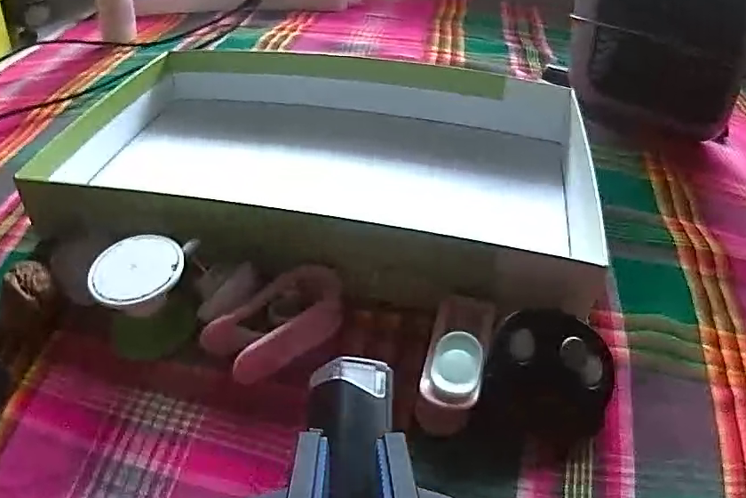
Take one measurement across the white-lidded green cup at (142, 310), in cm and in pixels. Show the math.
Physical span: about 4.3 cm
Edge pixels: (138, 235), (145, 359)
Span in pixels = sqrt((145 - 138)^2 + (359 - 235)^2) = 124 px
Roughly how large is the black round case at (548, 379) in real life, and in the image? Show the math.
Physical span: about 4.0 cm
Edge pixels: (530, 434), (570, 313)
Span in pixels = sqrt((570 - 530)^2 + (434 - 313)^2) = 127 px
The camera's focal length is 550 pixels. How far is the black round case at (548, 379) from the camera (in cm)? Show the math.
Distance = focal length * physical span / span in pixels = 550 * 4.0 / 127 = 17.3 cm
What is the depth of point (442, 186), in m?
0.249
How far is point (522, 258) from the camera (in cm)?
16.8
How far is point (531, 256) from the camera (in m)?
0.167
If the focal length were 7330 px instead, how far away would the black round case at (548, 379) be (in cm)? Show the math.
Distance = focal length * physical span / span in pixels = 7330 * 4.0 / 127 = 230.9 cm
